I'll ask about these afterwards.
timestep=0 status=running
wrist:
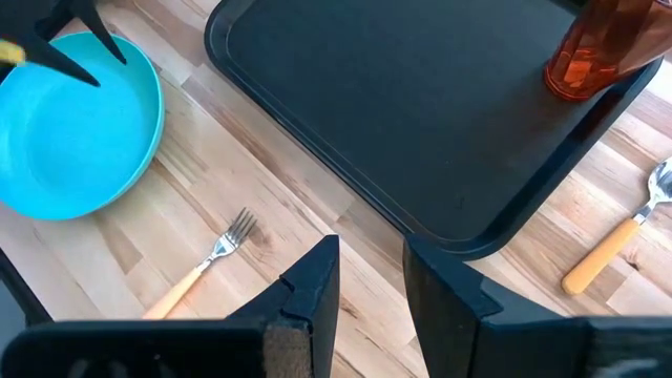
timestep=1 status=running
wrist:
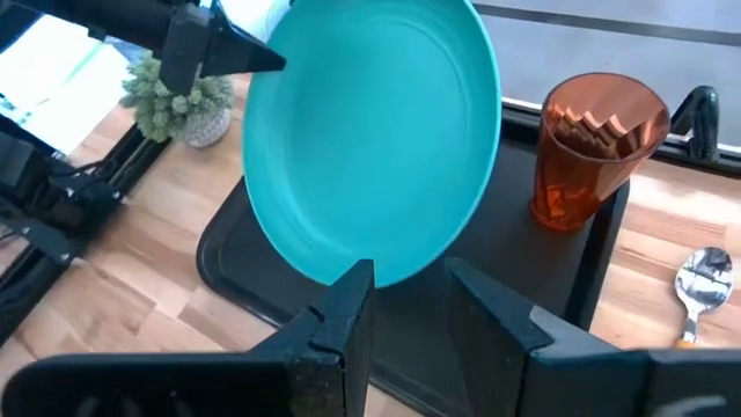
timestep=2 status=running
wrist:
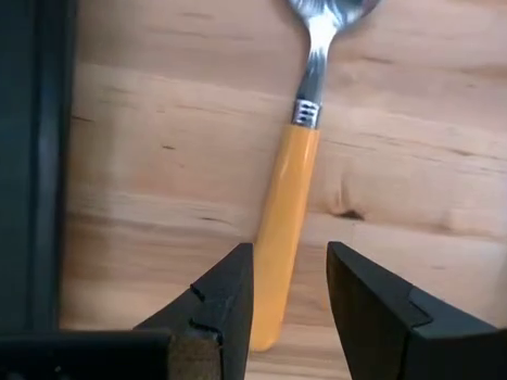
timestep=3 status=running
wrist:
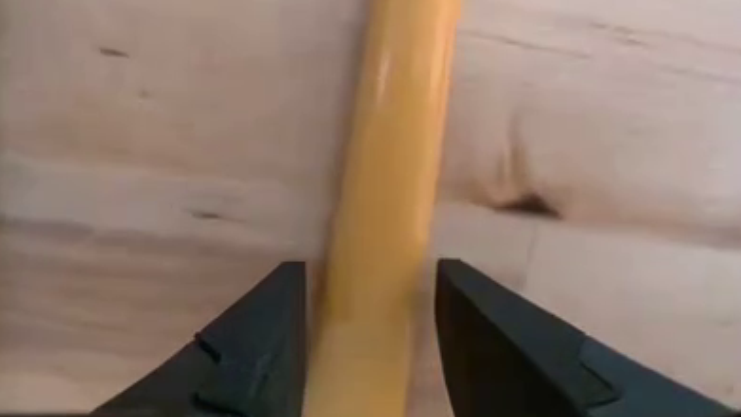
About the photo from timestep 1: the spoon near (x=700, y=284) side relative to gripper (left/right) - Right.
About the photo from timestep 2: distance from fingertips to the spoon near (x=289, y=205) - 1.4 inches.
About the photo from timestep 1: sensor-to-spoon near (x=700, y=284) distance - 14.0 inches.
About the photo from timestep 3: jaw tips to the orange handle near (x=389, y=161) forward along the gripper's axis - 0.2 inches.
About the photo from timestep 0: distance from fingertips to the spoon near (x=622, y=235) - 14.1 inches.
